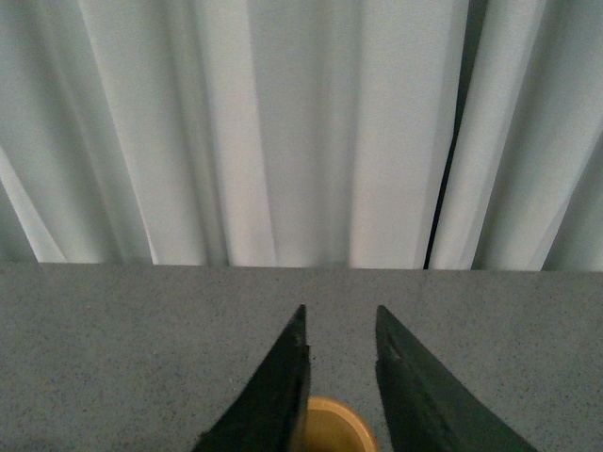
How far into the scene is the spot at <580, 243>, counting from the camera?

Close to 23.1in.

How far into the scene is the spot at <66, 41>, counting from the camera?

Close to 18.2in.

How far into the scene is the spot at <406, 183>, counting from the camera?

Close to 19.7in.

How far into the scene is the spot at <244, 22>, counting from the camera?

Close to 15.2in.

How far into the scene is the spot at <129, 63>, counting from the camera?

Close to 16.5in.

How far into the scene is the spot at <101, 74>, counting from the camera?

Close to 16.6in.

